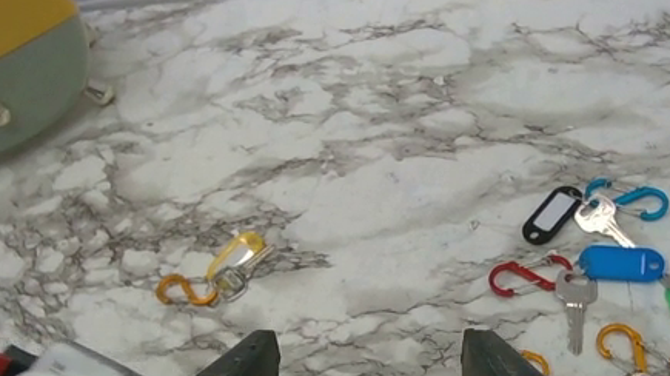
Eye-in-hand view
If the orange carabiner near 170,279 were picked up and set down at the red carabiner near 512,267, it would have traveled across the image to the right.
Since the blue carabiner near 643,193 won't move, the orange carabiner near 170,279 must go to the right in the image to meet it.
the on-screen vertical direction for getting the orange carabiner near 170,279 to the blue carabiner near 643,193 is up
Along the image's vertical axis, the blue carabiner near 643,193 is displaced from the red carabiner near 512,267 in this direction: up.
